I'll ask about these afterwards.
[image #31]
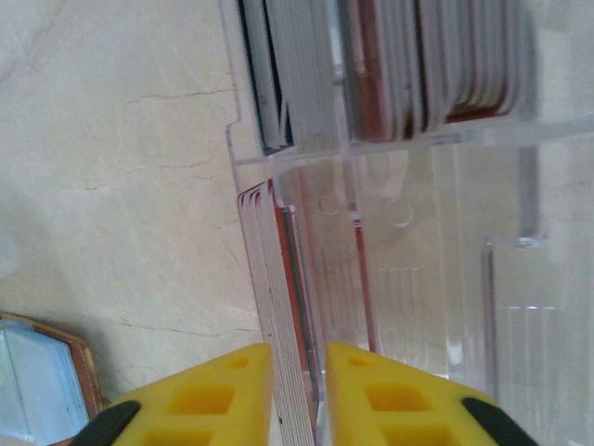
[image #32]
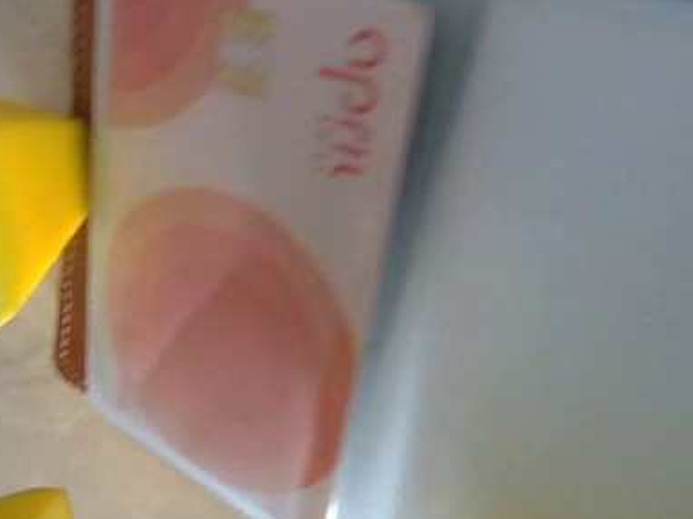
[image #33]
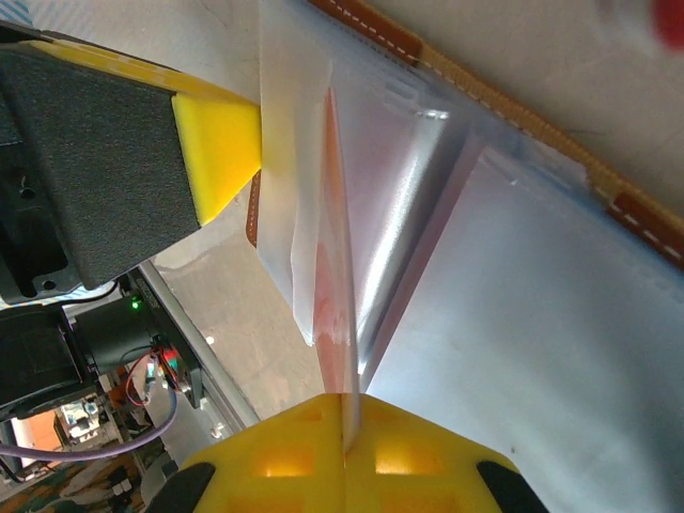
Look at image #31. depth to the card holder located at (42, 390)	0.232 metres
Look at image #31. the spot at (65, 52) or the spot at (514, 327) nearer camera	The spot at (514, 327)
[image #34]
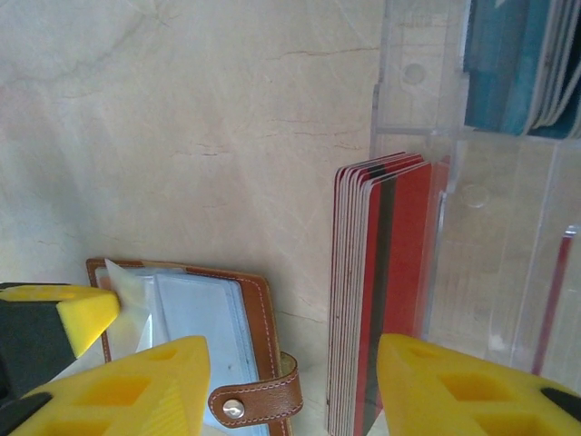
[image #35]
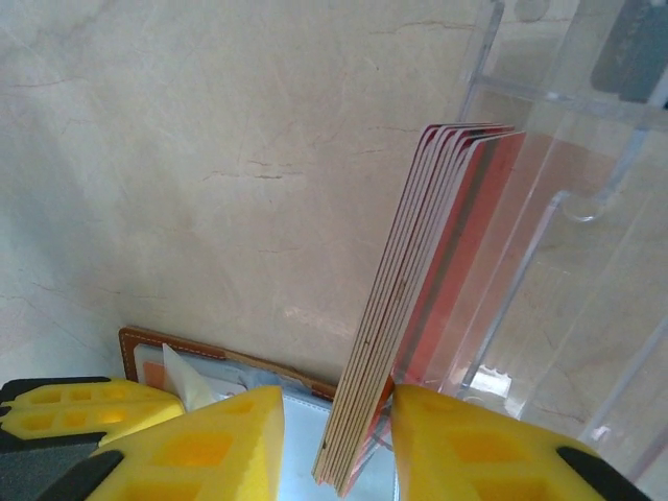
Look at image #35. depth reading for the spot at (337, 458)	0.090 metres
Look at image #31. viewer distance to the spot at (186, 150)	0.167 metres
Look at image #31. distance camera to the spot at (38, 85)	0.190 metres
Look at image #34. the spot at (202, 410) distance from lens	0.089 metres
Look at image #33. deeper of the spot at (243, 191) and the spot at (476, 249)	The spot at (243, 191)
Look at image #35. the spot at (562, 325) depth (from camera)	0.120 metres
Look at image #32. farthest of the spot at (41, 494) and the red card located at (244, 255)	The red card located at (244, 255)
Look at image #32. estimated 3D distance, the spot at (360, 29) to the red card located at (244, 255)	0.037 metres
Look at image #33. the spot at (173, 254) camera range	0.301 metres
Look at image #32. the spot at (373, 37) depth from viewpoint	0.087 metres
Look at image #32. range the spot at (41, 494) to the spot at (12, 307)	0.036 metres
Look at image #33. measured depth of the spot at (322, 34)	0.094 metres
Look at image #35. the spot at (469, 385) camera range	0.138 metres
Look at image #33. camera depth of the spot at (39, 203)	0.105 metres
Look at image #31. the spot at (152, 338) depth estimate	0.207 metres
